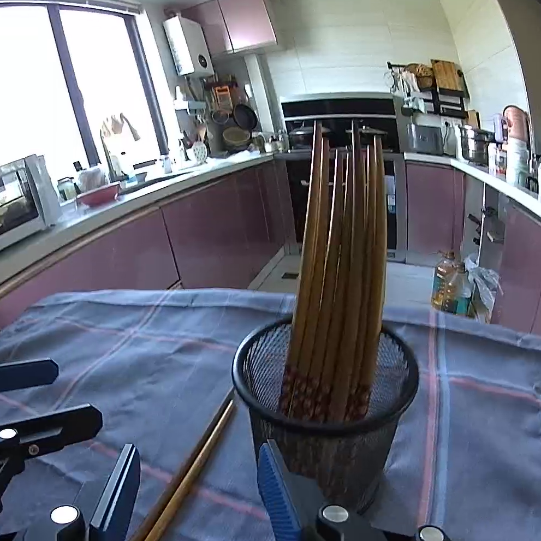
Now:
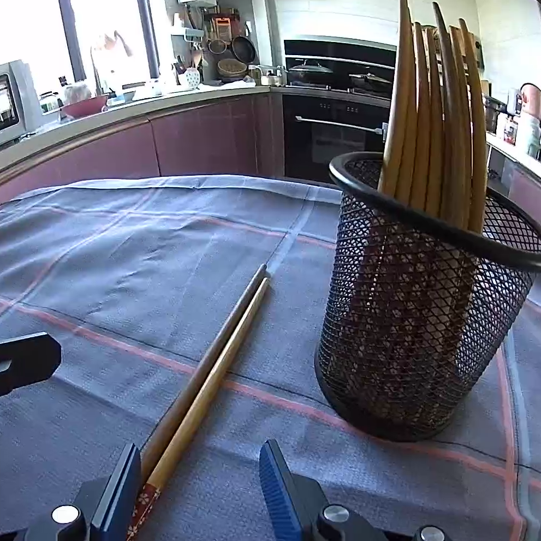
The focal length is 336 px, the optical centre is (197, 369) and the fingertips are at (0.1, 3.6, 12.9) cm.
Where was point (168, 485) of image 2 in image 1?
out of view
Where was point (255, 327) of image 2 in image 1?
[220, 443]
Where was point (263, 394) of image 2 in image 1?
[218, 498]
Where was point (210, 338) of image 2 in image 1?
[185, 452]
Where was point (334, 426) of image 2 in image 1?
[264, 520]
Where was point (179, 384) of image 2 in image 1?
[161, 488]
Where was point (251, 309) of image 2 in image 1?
[219, 427]
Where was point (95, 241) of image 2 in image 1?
[106, 363]
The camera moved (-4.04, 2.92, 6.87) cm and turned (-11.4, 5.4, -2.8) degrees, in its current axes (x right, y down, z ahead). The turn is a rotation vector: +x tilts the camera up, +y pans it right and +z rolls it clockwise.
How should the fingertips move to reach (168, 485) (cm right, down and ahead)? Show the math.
Same point in image 1: out of view, so can't triangulate
Depth: about 12.7 cm
Right of the camera: about -1.2 cm
Down from the camera: about 4.6 cm
Offset = (right, down, depth) - fingertips = (-1.2, 4.6, 12.7) - (0.1, 3.6, 12.9) = (-1.3, 1.0, -0.2) cm
Would the fingertips close on that exact spot? yes
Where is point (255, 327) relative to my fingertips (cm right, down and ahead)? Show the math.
Same point in image 1: (220, 443)
Lens distortion: small
Without the rotation = (220, 443) rotated by (11.4, -5.4, 2.8) degrees = (186, 375)
Disparity in x = 186 - 255 = -69 px
Pixels from centre = 186 - 197 = -11 px
Depth = (focal length * move right - pixels from centre * move ahead) / disparity = (336 * (-4.04) - (-11) * 6.87) / (-69) = (-1357.44 - (-75.57)) / (-69) = -1281.87 / (-69) = 18.6 cm
Right of the camera = (x - centre x) * depth / focal length = (255 - 197) * 18.6 / 336 = 3.2 cm
Down from the camera = (y - centre y) * depth / focal length = (327 - 369) * 18.6 / 336 = -2.3 cm
Offset = (right, down, depth) - fingertips = (3.2, -2.3, 18.6) - (0.1, 3.6, 12.9) = (3.1, -5.9, 5.7) cm
Would the fingertips close on that exact spot? no
